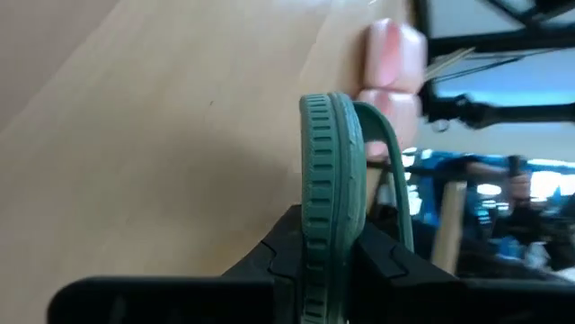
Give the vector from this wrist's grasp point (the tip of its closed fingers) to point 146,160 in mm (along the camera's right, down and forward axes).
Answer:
(-96, -22, 63)

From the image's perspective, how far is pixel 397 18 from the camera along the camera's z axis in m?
0.525

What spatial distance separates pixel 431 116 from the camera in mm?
872

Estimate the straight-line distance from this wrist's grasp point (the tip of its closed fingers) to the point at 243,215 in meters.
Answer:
0.154

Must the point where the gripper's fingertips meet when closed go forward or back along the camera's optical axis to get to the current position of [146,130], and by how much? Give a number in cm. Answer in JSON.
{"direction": "forward", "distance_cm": 6.1}

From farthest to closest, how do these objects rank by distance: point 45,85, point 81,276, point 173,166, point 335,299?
point 173,166 > point 81,276 > point 45,85 > point 335,299

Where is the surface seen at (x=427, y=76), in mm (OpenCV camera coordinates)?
(311, -202, 656)

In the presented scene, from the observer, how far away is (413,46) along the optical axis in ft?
1.425

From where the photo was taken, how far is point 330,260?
76mm

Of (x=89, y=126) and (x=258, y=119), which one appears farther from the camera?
(x=258, y=119)

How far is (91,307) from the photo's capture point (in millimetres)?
35

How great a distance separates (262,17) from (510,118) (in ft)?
2.667

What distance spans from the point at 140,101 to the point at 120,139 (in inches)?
0.95

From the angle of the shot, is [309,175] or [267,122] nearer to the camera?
[309,175]

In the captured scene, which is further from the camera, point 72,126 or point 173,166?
point 173,166

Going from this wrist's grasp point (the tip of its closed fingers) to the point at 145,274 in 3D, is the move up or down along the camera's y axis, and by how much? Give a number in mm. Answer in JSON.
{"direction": "down", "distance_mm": 50}

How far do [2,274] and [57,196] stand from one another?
3.7 centimetres

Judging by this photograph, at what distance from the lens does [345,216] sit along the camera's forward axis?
0.077 m

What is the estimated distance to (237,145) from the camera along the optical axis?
9.25 inches

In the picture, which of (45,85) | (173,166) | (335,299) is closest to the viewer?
(335,299)

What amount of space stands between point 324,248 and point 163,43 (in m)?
0.158

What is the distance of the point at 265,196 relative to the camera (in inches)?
10.86

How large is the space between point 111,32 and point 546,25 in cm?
73.5

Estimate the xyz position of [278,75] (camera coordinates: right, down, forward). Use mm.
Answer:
(-10, -82, 267)

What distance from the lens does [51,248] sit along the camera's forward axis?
0.455ft

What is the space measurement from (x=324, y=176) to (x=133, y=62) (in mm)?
138

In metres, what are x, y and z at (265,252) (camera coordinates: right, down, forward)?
(-0.006, 0.020, 0.067)
